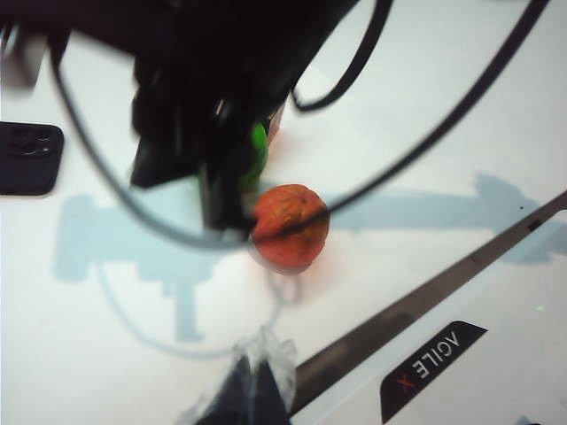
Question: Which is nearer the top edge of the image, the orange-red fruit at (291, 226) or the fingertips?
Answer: The orange-red fruit at (291, 226) is nearer the top of the image than the fingertips.

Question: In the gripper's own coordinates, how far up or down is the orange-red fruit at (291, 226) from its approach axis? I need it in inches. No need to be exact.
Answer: The gripper should go 4 in down.

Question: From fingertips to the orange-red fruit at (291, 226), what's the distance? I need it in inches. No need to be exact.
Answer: Around 9 in to the orange-red fruit at (291, 226).

